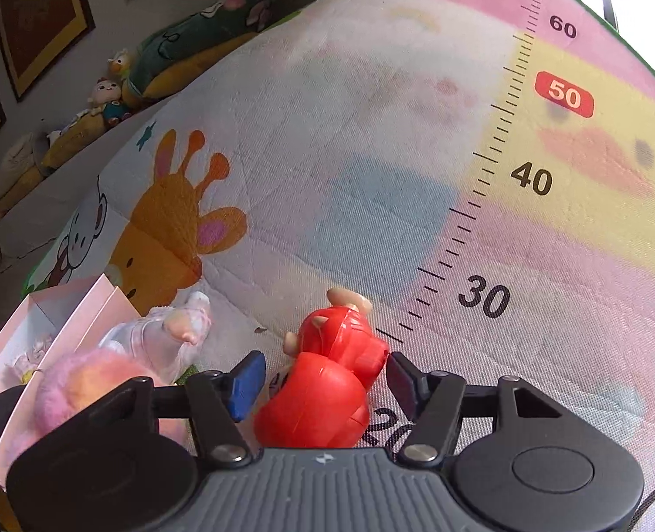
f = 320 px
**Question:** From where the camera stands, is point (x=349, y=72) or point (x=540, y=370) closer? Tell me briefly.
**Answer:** point (x=540, y=370)

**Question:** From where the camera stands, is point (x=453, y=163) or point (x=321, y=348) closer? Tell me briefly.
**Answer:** point (x=321, y=348)

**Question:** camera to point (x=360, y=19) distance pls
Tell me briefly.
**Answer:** 9.7 in.

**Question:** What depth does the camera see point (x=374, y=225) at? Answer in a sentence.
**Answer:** That's 9.2 in.

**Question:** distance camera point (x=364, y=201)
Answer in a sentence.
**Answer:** It's 9.5 in away.

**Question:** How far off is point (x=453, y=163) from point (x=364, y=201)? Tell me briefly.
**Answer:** Straight line: 2.9 in.

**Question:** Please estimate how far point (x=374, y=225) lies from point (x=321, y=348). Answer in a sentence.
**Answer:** That's roughly 4.8 in.

